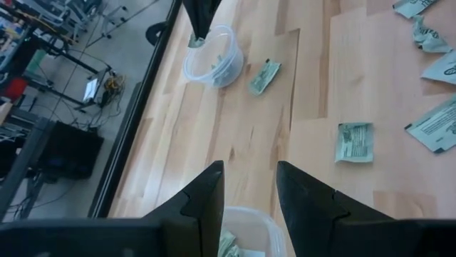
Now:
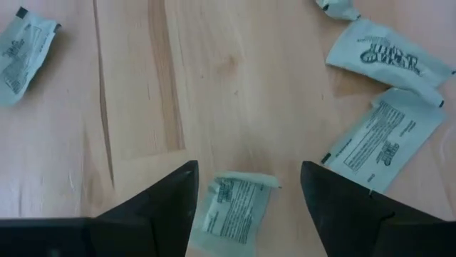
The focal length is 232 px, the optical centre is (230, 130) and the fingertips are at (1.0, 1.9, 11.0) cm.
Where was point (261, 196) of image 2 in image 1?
[367, 134]
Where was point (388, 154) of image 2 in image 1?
out of view
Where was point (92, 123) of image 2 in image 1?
[286, 103]
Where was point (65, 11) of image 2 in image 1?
[284, 58]
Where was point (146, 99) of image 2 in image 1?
[312, 95]
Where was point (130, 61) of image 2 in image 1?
[308, 78]
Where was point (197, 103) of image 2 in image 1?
[337, 97]
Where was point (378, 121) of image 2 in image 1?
[453, 108]
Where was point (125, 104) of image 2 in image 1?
[302, 96]
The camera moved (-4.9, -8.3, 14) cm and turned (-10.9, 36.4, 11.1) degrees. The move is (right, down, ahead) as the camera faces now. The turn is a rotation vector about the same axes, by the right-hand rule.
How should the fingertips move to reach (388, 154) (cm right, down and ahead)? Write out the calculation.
In image 1: out of view, so can't triangulate
Estimated depth ≈ 12.0 cm
Right of the camera = (x − centre x) × depth / focal length = (388 − 230) × 12.0 / 232 = 8.2 cm
Down from the camera = (y − centre y) × depth / focal length = (154 − 130) × 12.0 / 232 = 1.2 cm
From the fingertips = (right, down, depth) − fingertips = (8.2, 1.2, 12.0) − (1.0, 1.9, 11.0) = (7.2, -0.7, 1.0) cm
If I closed now, would that point be between the fingertips? no
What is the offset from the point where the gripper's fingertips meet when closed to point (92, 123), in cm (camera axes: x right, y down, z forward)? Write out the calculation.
In image 1: (286, 103)
Lens distortion: small
With the camera's turn undone = (286, 103) rotated by (10.9, -36.4, -11.1) degrees = (120, 56)
Disparity in y = 56 − 123 = -67 px
Pixels from centre = 56 − 130 = -74 px
Depth = (focal length × move down − pixels from centre × move ahead) / disparity = (232 × (-8.3) − (-74) × 14) / (-67) = (-1925.6 − (-1036)) / (-67) = -889.6 / (-67) = 13.3 cm
Right of the camera = (x − centre x) × depth / focal length = (92 − 230) × 13.3 / 232 = -7.9 cm
Down from the camera = (y − centre y) × depth / focal length = (123 − 130) × 13.3 / 232 = -0.4 cm
From the fingertips = (right, down, depth) − fingertips = (-7.9, -0.4, 13.3) − (1.0, 1.9, 11.0) = (-8.9, -2.3, 2.3) cm
If I closed now, would that point be between the fingertips? no
